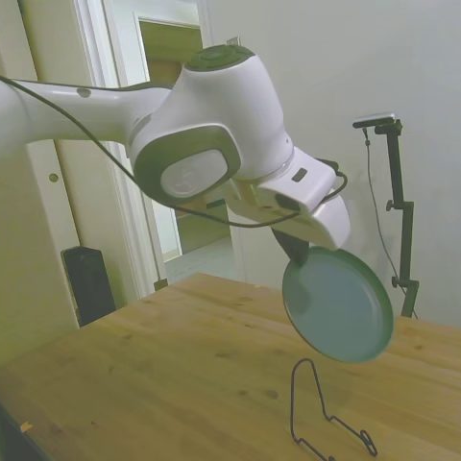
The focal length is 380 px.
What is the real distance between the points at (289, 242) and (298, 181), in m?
0.150
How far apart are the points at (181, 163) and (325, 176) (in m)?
0.166
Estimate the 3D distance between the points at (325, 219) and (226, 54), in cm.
20.6
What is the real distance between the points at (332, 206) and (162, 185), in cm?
19.6
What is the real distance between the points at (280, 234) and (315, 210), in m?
0.133
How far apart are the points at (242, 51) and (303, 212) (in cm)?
18.1
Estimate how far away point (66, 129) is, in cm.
43.1
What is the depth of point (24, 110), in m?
0.387
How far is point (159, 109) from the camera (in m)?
0.383
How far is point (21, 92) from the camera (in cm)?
38.0
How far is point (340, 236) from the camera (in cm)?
46.5
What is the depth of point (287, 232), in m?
0.543
